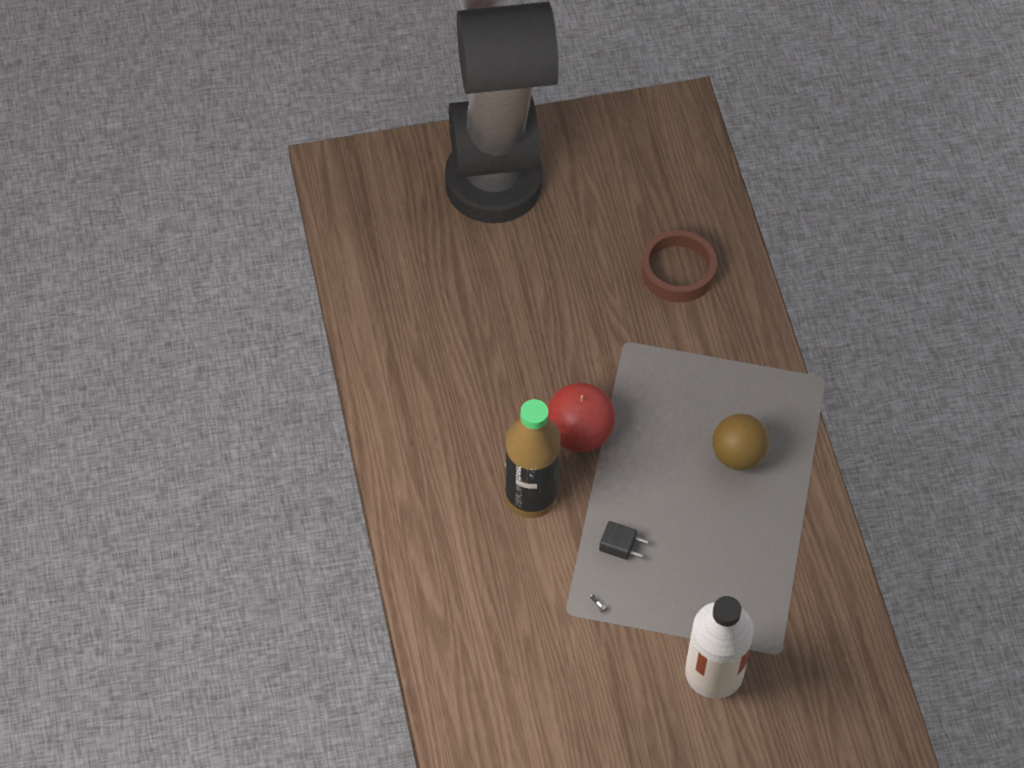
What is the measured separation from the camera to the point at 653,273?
2.84 metres

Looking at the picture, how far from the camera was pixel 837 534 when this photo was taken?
2.68m

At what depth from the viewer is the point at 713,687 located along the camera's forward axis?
100.33 inches

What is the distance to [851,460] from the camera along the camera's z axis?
355.9 cm

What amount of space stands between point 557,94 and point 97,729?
1.34m

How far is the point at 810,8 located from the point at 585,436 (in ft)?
5.21

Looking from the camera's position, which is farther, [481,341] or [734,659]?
[481,341]

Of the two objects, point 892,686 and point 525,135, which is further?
point 525,135

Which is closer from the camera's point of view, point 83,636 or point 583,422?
point 583,422

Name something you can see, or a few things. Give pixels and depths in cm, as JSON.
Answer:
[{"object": "bottle", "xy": [719, 648], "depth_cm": 247.5}]

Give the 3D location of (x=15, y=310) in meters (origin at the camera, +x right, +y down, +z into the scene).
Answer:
(-0.789, -0.117, 3.685)

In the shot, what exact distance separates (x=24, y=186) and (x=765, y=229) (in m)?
1.22

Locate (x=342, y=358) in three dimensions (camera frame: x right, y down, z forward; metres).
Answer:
(-0.205, -0.031, 2.801)

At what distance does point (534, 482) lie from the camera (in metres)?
2.62

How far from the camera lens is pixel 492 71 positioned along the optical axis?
2526 mm

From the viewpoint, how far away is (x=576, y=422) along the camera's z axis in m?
2.68

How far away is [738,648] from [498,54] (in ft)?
2.27

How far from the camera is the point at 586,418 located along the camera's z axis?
2678 millimetres
